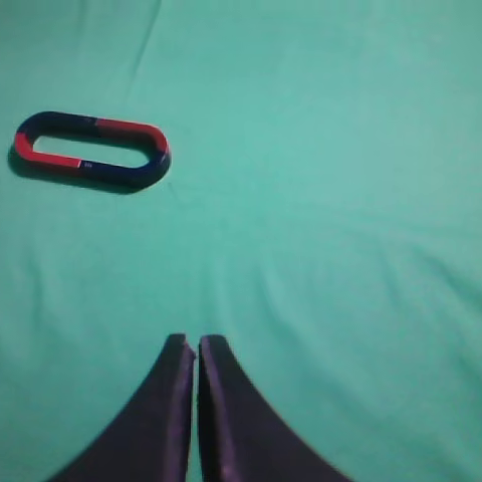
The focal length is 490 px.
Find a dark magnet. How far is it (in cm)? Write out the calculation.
Location: (125, 171)
Edges: (14, 139), (169, 160)
Apparent span = √((169 − 14)² + (160 − 139)²) = 156 px
Actual span ≈ 15.4 cm
Depth = focal length × actual span / apparent span = 490 × 15.4 / 156 = 48.4 cm
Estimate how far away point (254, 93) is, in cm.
49.8
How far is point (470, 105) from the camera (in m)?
0.470
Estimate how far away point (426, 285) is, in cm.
41.3
